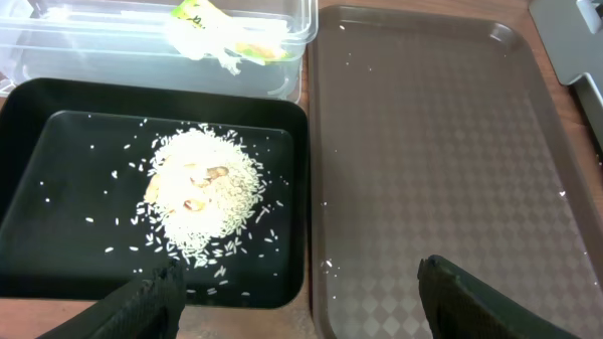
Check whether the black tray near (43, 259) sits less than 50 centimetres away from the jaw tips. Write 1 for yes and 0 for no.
1
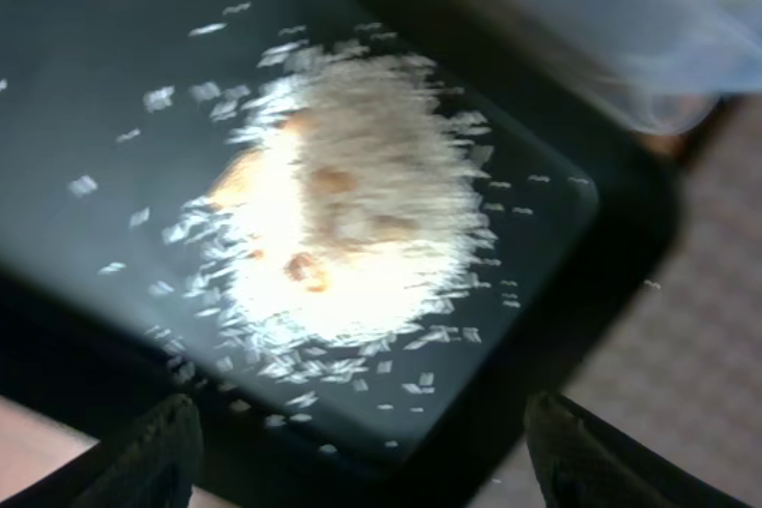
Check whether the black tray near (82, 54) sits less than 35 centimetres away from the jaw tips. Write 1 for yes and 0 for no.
1
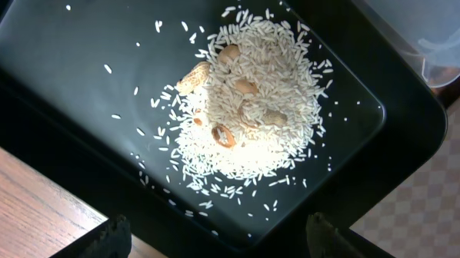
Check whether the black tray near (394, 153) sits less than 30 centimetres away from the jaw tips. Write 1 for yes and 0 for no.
1
